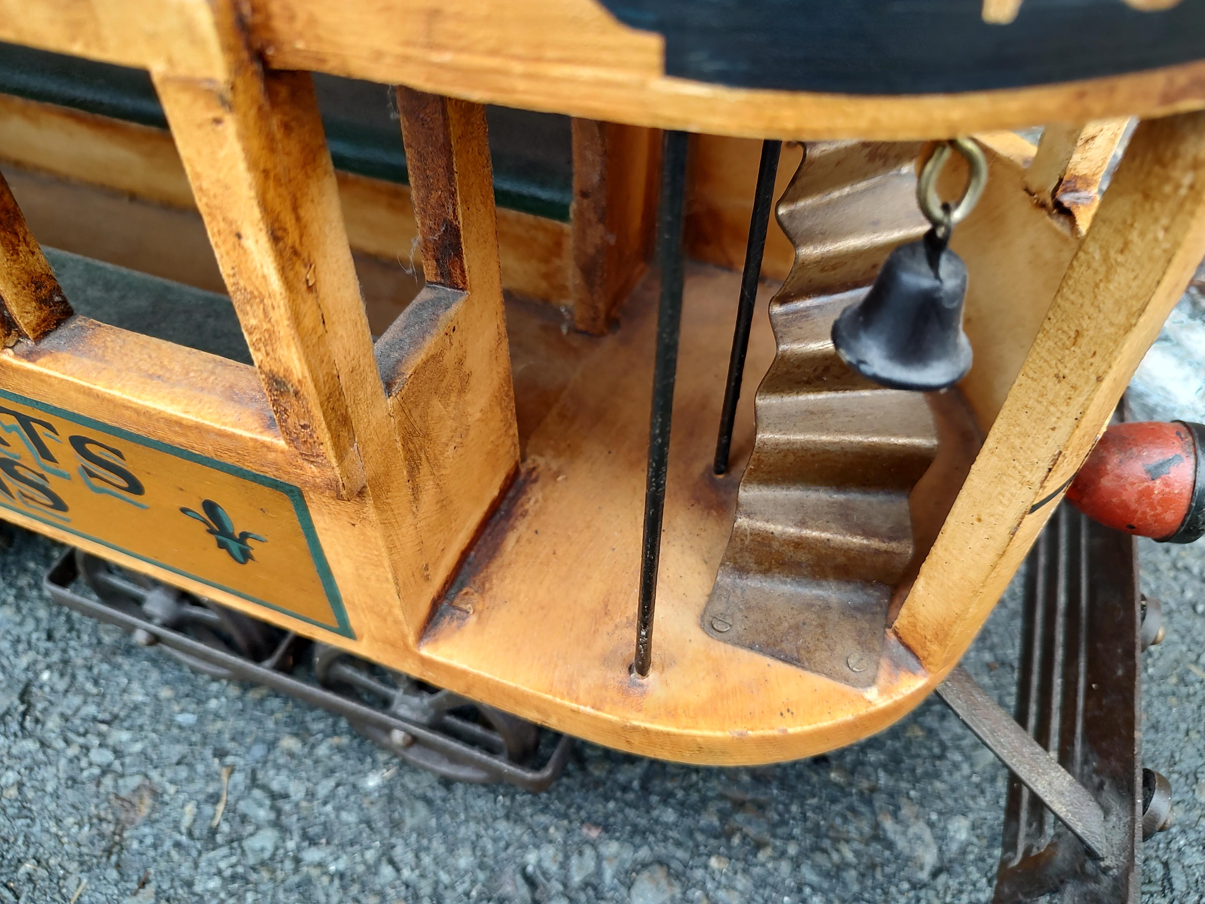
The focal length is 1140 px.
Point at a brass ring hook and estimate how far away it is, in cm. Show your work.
Position in the image: (931, 185)
Edge pixels: (934, 227), (969, 139)
Size in pixels = sqrt((969 - 934)^2 + (227 - 139)^2) = 95 px
Real size: about 1.7 cm
Distance from the camera = focal length * real size / size in pixels = 1140 * 1.7 / 95 = 20.4 cm
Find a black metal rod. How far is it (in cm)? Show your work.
Position in the image: (662, 378)
Edge pixels: (643, 672), (676, 132)
Size in pixels = sqrt((676 - 643)^2 + (672 - 132)^2) = 541 px
Real size: about 10.1 cm
Distance from the camera = focal length * real size / size in pixels = 1140 * 10.1 / 541 = 21.3 cm
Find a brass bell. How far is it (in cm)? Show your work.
Position in the image: (917, 296)
Edge pixels: (888, 385), (965, 139)
Size in pixels = sqrt((965 - 888)^2 + (385 - 139)^2) = 258 px
Real size: about 4.8 cm
Distance from the camera = focal length * real size / size in pixels = 1140 * 4.8 / 258 = 21.2 cm
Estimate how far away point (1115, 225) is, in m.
0.22
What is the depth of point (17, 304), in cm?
27.6
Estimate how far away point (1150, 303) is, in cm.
22.1
